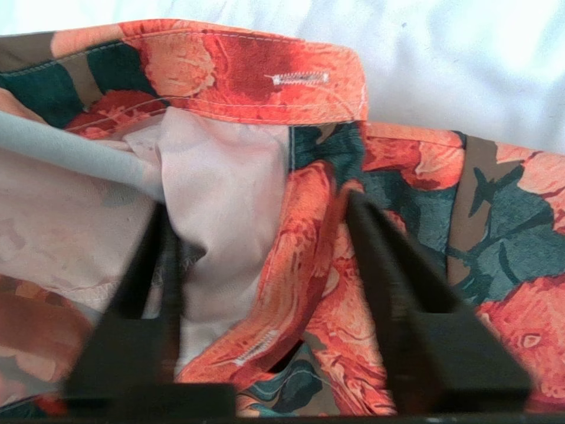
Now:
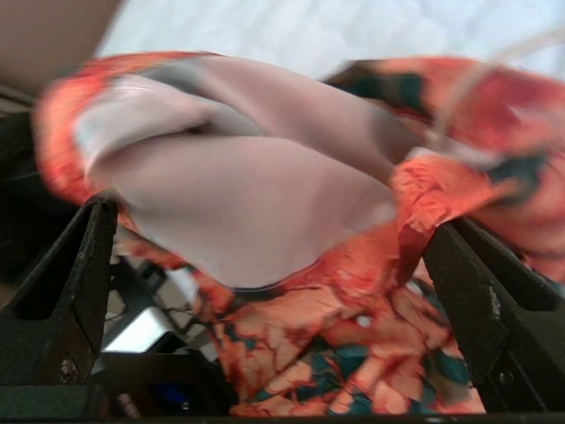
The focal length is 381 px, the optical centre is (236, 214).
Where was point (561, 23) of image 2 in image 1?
out of view
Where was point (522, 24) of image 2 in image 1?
out of view
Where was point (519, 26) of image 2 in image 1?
out of view
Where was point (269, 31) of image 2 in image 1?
out of view
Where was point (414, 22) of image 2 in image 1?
out of view
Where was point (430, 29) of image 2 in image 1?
out of view
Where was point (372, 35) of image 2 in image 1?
out of view
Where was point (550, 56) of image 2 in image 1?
out of view
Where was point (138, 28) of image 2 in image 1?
out of view
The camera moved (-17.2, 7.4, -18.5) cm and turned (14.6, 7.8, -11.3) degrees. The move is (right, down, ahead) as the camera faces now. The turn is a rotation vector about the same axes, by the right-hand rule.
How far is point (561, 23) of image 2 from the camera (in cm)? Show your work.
In image 1: out of view, so can't triangulate
Estimated depth: about 34.0 cm
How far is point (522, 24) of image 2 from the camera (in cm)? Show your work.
In image 1: out of view, so can't triangulate
Estimated depth: about 35.9 cm
